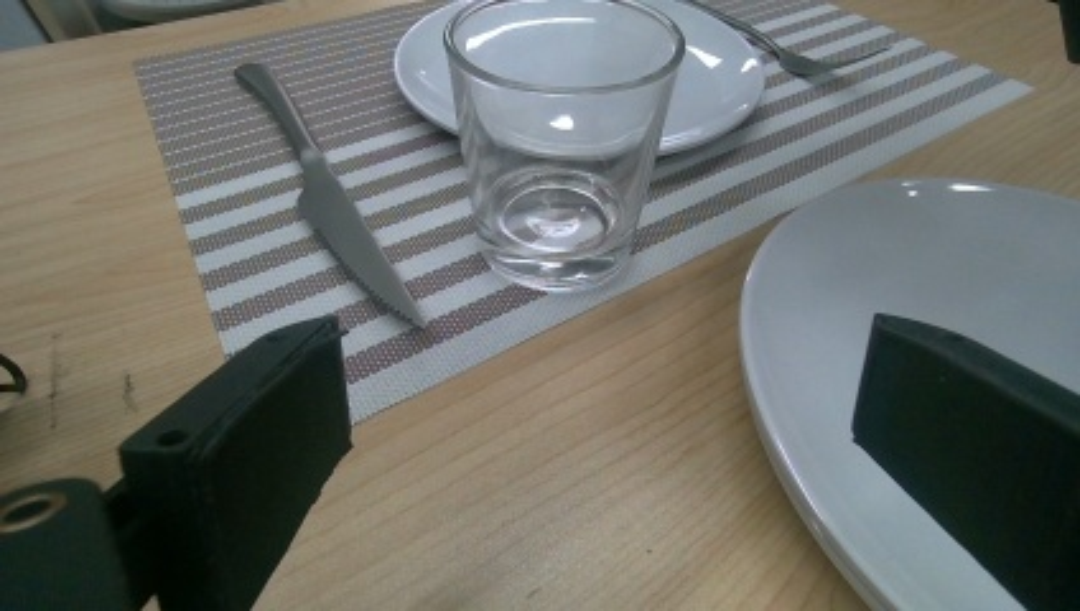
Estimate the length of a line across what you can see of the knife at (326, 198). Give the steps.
Actual size: about 2.1 cm
Opposite edges: (301, 214), (342, 189)
Size in pixels = sqrt((342 - 301)^2 + (214 - 189)^2) = 48 px
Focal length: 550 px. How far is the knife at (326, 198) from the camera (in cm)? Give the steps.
Distance from the camera = focal length * actual size / size in pixels = 550 * 2.1 / 48 = 24.1 cm
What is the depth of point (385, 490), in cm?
16.0
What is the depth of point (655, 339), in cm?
19.8
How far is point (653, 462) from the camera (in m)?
0.168
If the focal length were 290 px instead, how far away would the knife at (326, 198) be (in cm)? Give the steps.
Distance from the camera = focal length * actual size / size in pixels = 290 * 2.1 / 48 = 12.7 cm
